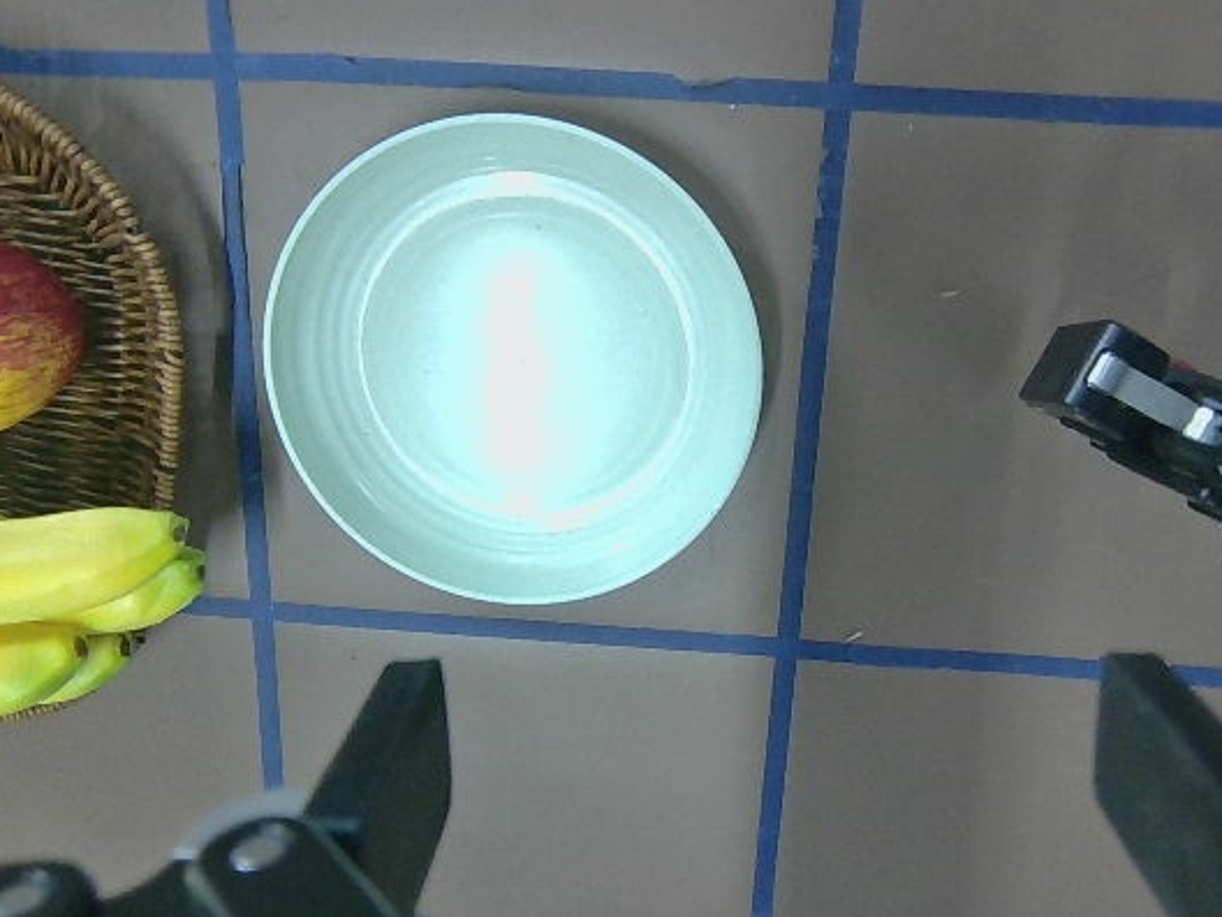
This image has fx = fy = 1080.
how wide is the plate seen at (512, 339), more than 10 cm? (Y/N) Y
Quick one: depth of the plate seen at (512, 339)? Measured from the camera, the plate seen at (512, 339) is 44 cm away.
